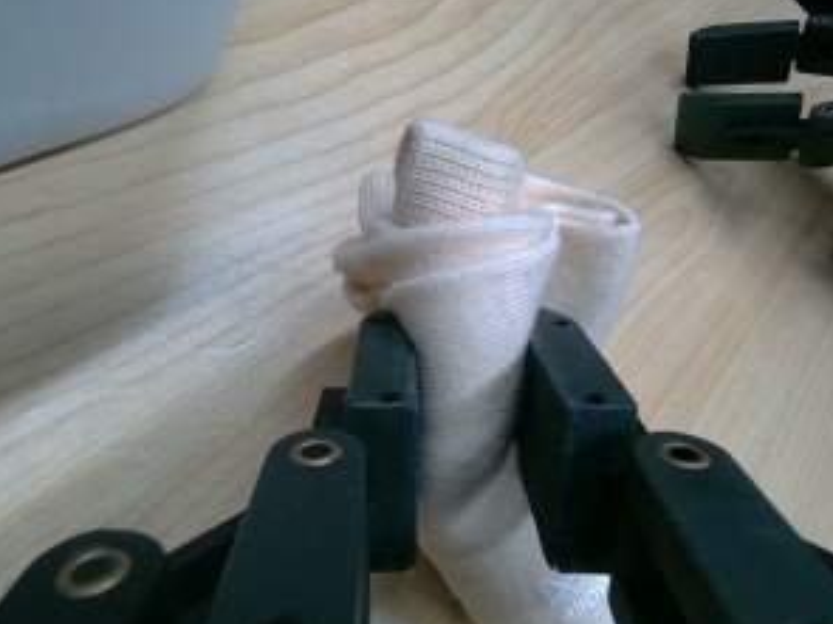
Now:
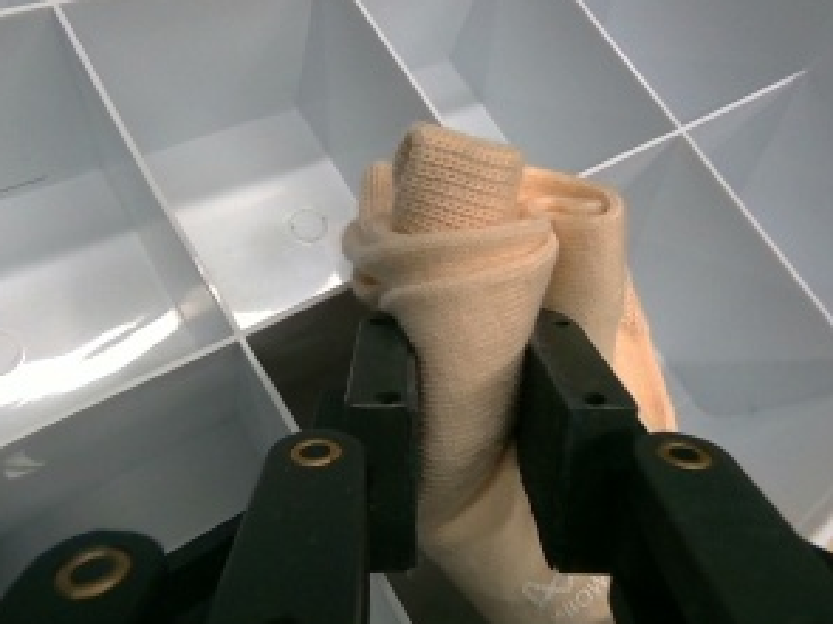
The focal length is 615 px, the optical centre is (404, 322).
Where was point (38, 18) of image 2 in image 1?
out of view
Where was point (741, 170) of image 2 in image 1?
out of view
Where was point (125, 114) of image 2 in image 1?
out of view
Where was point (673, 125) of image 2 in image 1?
out of view
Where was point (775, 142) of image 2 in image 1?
out of view
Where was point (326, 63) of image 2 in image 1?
out of view
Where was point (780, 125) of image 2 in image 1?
out of view
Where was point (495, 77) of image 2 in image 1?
out of view
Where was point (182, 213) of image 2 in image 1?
out of view
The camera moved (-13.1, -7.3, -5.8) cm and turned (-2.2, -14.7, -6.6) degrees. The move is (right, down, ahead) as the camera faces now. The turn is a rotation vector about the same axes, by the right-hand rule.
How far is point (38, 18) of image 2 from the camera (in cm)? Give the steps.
In image 1: out of view, so can't triangulate
Depth ≈ 12.1 cm
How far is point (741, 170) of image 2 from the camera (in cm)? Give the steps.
In image 1: out of view, so can't triangulate
Depth ≈ 20.4 cm
